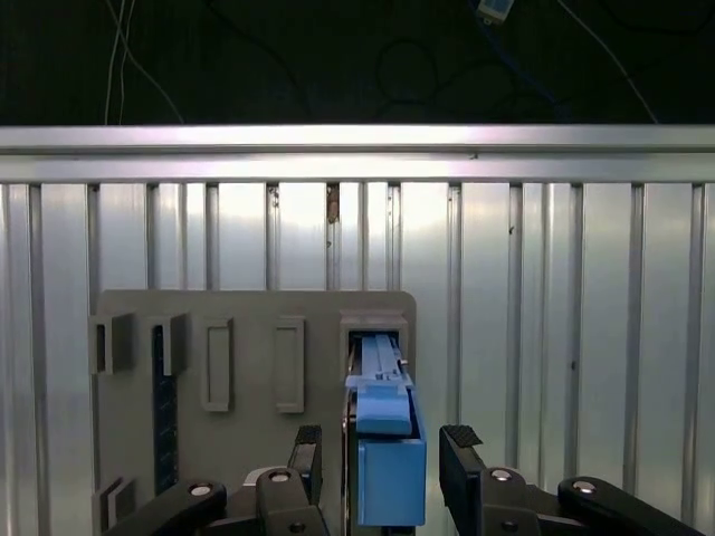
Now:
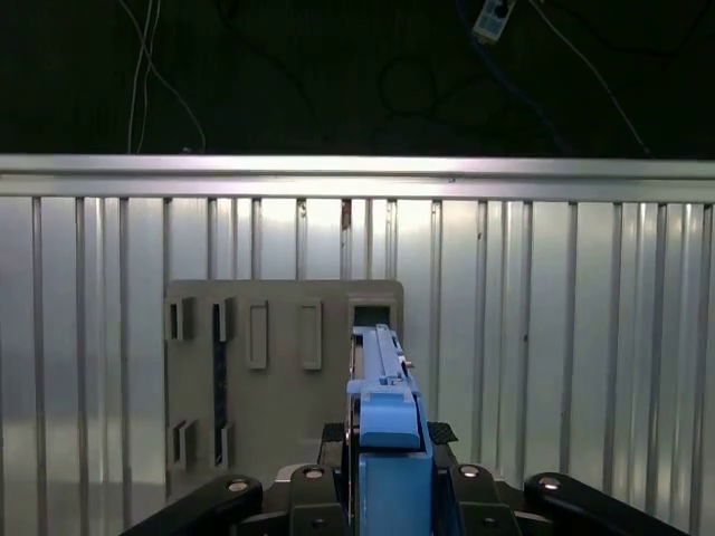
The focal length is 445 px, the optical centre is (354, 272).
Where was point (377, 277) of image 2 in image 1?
[375, 288]
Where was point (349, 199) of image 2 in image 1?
[336, 182]
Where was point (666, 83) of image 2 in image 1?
[689, 64]
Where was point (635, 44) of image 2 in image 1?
[654, 22]
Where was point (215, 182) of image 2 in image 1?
[156, 162]
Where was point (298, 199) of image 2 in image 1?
[268, 183]
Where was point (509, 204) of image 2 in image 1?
[552, 187]
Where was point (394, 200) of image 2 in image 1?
[397, 183]
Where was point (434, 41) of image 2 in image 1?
[435, 22]
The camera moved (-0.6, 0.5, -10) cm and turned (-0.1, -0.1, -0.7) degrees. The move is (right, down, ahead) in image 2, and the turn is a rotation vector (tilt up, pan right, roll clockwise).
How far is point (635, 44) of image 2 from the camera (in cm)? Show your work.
Same point in image 1: (654, 22)
Lens distortion: small
Corrected for the turn = (654, 22) rotated by (0.1, 0.1, 0.7) degrees = (658, 24)
Disparity in x = 658 − 635 = 23 px
Pixels from centre = 658 − 354 = 304 px
Depth = (focal length × move right − pixels from centre × move ahead) ÷ disparity = (445 × (-0.6) − 304 × (-10)) ÷ 23 = (-267 − (-3040)) ÷ 23 = 2773 ÷ 23 = 120.6 cm
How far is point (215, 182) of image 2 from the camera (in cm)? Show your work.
Same point in image 1: (156, 162)
Lens distortion: small
Corrected for the turn = (156, 162) rotated by (0.1, 0.1, 0.7) degrees = (158, 159)
Disparity in x = 158 − 215 = -57 px
Pixels from centre = 158 − 354 = -196 px
Depth = (focal length × move right − pixels from centre × move ahead) ÷ disparity = (445 × (-0.6) − (-196) × (-10)) ÷ (-57) = (-267 − 1960) ÷ (-57) = -2227 ÷ (-57) = 39.1 cm
